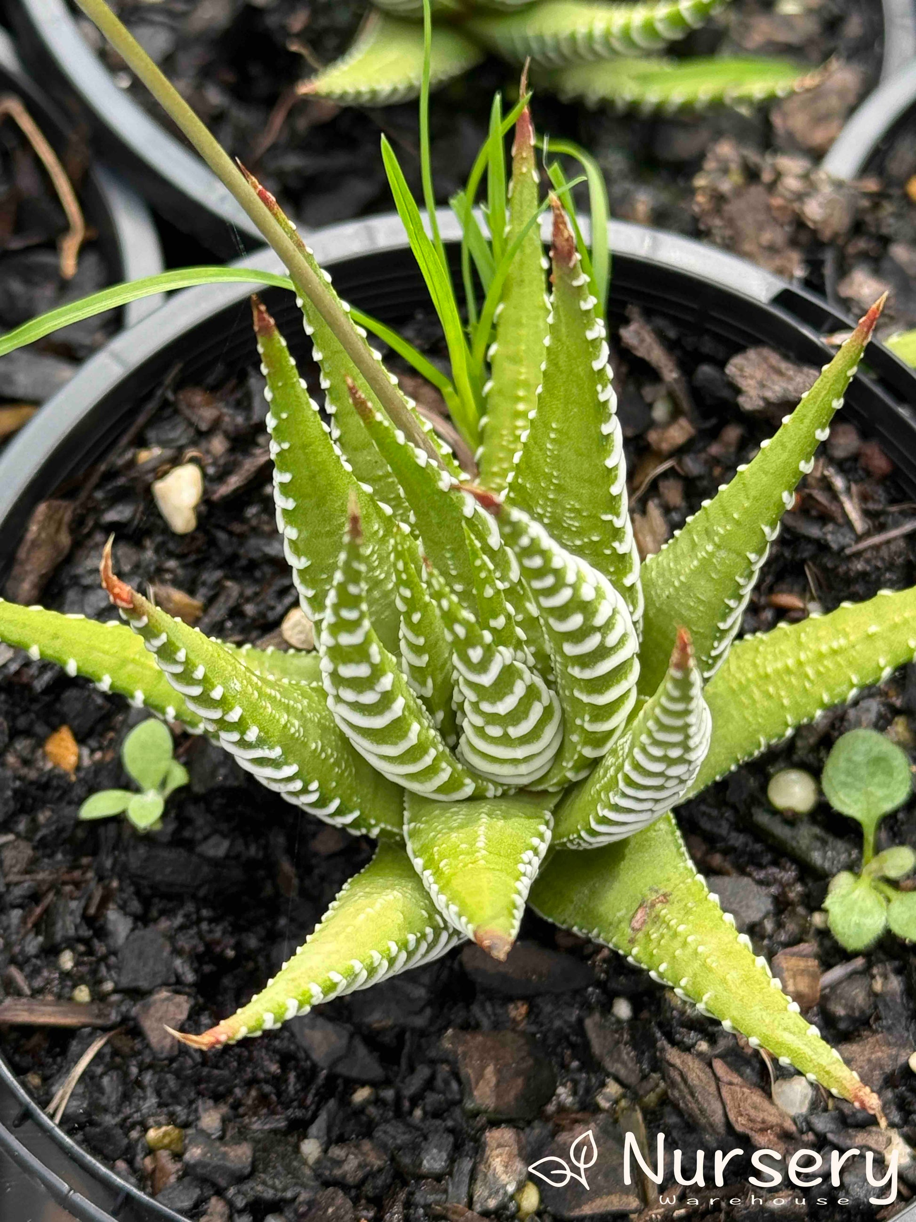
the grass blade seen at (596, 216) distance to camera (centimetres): 22.0
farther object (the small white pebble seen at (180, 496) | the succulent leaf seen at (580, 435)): small white pebble
